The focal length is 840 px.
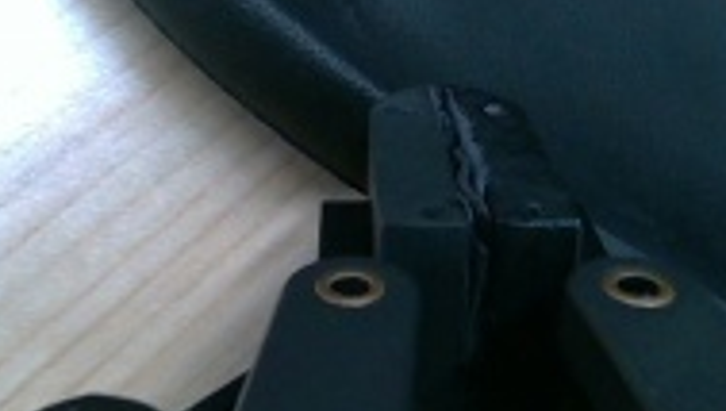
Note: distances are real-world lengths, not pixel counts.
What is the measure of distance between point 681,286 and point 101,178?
0.250ft

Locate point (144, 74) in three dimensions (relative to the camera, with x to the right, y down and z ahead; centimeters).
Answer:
(-3.1, -1.9, 11.8)

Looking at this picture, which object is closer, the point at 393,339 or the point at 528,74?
the point at 393,339

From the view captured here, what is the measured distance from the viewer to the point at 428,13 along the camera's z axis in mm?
114

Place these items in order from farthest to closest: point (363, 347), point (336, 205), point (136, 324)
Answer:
point (136, 324) → point (336, 205) → point (363, 347)

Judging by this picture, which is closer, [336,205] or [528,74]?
[336,205]

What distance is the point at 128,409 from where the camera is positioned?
0.211ft

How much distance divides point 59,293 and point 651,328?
7.6 centimetres

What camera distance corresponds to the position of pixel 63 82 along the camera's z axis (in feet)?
0.37

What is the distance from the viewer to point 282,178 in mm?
123

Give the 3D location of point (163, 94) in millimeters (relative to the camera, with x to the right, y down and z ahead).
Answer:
(-29, -16, 118)

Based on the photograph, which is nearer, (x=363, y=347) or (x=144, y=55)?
(x=363, y=347)

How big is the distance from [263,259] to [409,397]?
2.43 inches

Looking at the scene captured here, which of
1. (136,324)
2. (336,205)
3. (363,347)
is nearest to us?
(363,347)

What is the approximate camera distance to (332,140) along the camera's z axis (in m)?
0.10

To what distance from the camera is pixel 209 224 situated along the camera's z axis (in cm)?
11.9

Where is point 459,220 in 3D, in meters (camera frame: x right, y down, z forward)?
(0.009, 0.001, 0.078)

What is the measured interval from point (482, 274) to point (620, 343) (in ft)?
0.06

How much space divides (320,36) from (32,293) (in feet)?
0.17

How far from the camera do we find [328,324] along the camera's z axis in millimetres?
70

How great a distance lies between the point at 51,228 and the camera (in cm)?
11.2

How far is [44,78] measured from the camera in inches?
4.45
